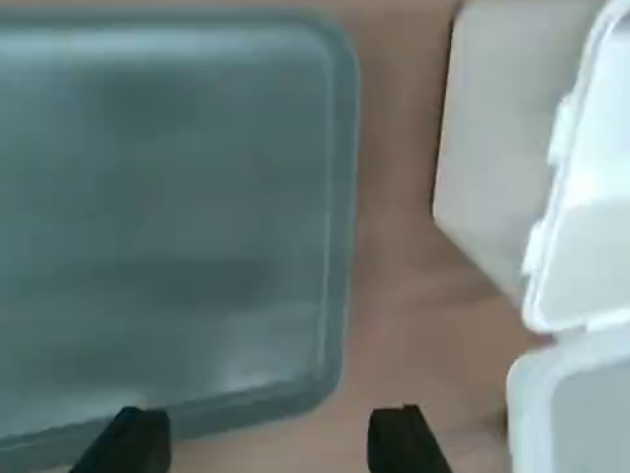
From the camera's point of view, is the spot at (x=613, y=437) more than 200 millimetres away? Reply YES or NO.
YES
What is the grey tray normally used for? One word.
Holding
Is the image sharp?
No, the image is blurry.
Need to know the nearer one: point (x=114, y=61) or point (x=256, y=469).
point (x=114, y=61)
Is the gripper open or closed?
It is open.
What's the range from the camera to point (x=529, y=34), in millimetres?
210 millimetres
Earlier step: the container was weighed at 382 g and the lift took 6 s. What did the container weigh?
382 g
